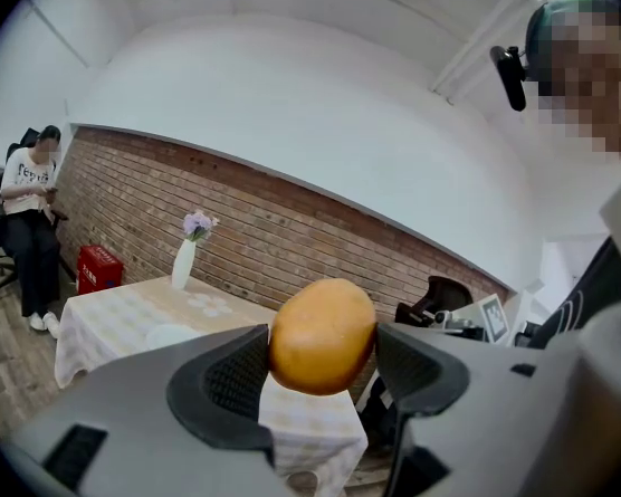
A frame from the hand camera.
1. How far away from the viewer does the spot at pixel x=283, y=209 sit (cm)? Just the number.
96.8
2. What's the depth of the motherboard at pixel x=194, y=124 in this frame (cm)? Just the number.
not in view
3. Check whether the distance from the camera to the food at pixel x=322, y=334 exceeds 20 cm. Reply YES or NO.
NO
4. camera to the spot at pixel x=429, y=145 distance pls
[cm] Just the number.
90.8
